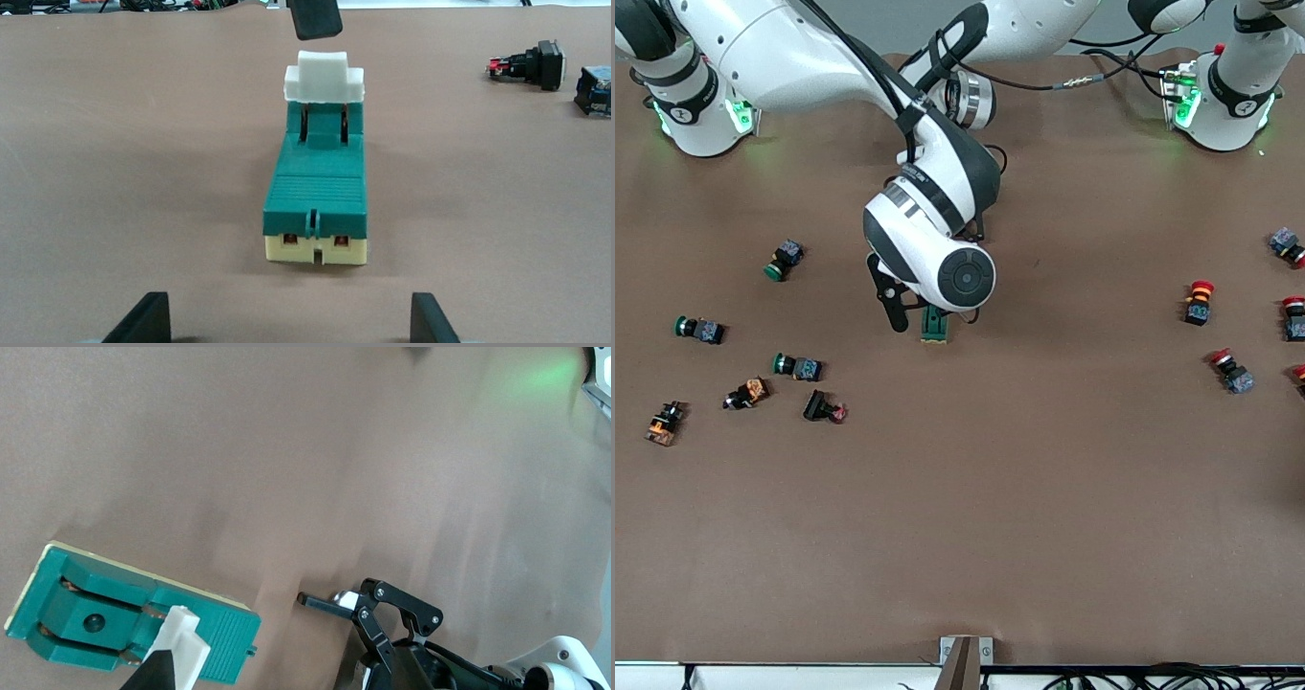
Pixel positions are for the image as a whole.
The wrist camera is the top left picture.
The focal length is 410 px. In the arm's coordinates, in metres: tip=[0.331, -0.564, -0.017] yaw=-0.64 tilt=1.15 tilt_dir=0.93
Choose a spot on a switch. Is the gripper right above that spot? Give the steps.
Switch: pixel (315, 190)
Spot straight below the gripper: (290, 316)
Gap right in the image ≈ 0.011 m
Gap up in the image ≈ 0.038 m
Image right, in the arm's axes = (cos(yaw), sin(yaw)) = (cos(-0.64), sin(-0.64)) = (0.802, -0.597)
Image up, in the arm's axes = (-sin(yaw), cos(yaw)) = (0.597, 0.802)
Move = gap right × image right + gap up × image up = 0.011 × (0.802, -0.597) + 0.038 × (0.597, 0.802) = (0.032, 0.024) m
Target = tip + move = (0.331, -0.564) + (0.032, 0.024) = (0.363, -0.540) m
Length of the move = √(0.032² + 0.024²) = 0.040 m
Lined up (within 0.02 m)? 0.040 ≥ 0.02, so no
